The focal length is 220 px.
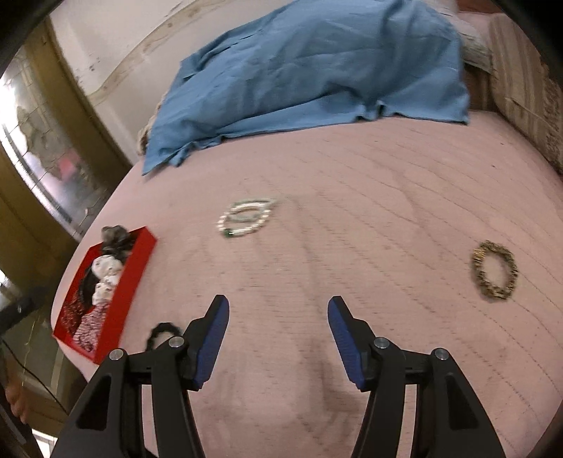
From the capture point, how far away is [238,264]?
244 millimetres

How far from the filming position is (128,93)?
75.0 centimetres

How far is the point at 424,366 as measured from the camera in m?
0.061

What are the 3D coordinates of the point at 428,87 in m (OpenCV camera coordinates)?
(0.340, -0.350, 0.299)

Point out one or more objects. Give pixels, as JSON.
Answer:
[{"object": "gold bracelet", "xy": [493, 268]}, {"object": "white bead bracelet", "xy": [245, 216]}]

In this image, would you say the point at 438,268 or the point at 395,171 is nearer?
the point at 438,268

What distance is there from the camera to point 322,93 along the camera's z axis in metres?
0.406

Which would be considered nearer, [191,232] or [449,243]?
[449,243]

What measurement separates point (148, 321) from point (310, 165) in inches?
12.77

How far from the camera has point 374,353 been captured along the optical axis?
71 mm

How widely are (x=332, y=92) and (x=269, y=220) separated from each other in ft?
1.220

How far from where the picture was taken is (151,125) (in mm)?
641

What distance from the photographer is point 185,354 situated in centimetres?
7.0

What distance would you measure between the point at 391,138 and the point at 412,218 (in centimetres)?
18.9

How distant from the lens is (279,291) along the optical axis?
203 mm

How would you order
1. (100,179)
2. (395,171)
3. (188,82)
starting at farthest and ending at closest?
(100,179), (188,82), (395,171)

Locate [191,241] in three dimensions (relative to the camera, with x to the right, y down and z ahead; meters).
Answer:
(-0.125, -0.002, 0.298)

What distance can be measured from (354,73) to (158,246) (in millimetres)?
523
